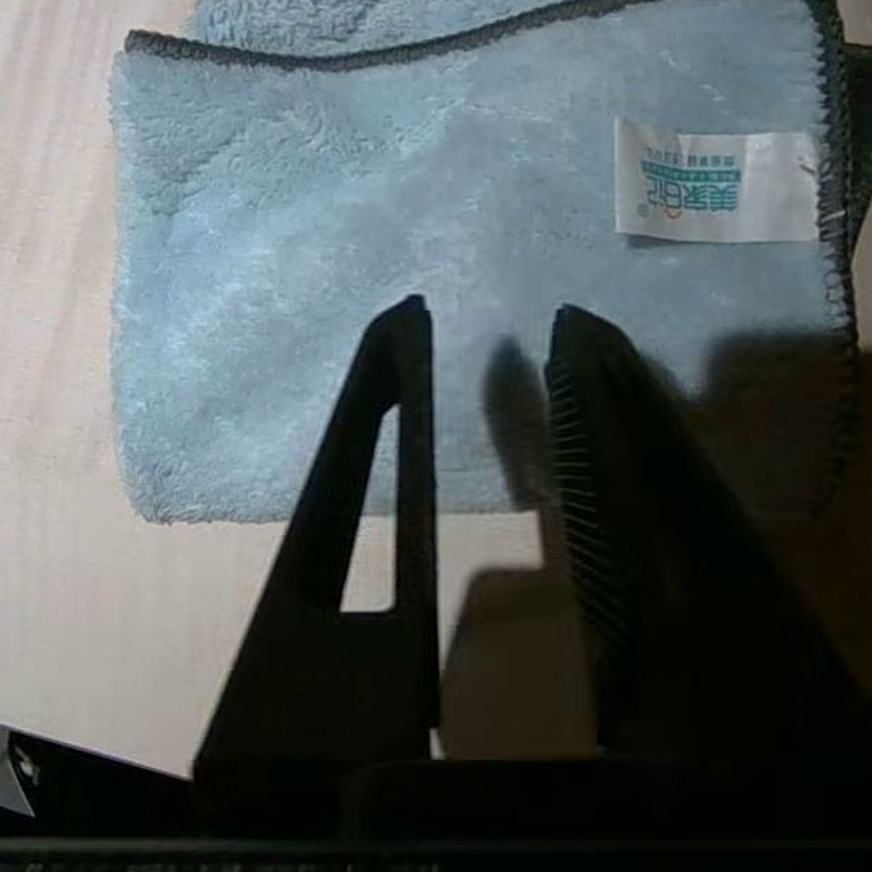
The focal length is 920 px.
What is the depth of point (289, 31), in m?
0.219
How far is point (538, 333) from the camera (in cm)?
19.4
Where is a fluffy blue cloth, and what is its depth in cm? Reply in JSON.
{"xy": [364, 136], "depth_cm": 20.2}
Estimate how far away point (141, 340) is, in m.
0.214
